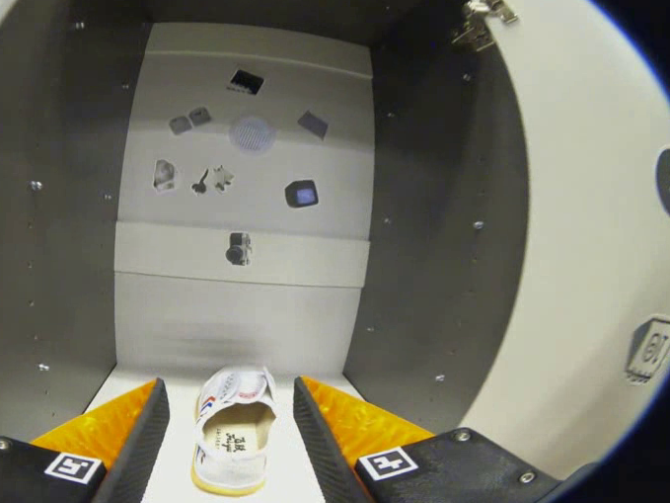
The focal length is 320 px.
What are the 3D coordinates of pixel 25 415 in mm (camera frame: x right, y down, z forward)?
(-206, 144, 120)

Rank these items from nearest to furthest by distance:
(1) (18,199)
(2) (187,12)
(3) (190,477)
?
(1) (18,199) < (3) (190,477) < (2) (187,12)

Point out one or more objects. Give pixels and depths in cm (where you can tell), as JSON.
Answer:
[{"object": "pale yellow sole", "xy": [233, 439]}, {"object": "white cabinet door", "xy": [588, 208]}, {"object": "tall grey wooden shoe cabinet", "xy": [27, 208], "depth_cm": 13.9}]

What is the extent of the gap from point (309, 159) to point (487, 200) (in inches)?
10.44

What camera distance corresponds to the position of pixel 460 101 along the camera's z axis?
0.277 meters

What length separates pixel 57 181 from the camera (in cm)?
17.7

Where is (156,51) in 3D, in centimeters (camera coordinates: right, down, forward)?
(-23.4, -35.0, 34.0)

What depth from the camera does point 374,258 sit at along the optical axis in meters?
0.450

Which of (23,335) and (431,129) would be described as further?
(431,129)

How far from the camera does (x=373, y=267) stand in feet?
1.479

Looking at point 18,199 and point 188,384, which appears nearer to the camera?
point 18,199

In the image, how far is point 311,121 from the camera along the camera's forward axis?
43.6 centimetres

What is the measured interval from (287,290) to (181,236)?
164mm

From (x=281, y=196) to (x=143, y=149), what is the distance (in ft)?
0.660

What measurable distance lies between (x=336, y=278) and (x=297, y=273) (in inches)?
2.29

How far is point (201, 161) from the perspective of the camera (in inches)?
15.06

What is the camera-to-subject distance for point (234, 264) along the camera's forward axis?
1.322ft

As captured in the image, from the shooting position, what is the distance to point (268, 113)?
0.414 m
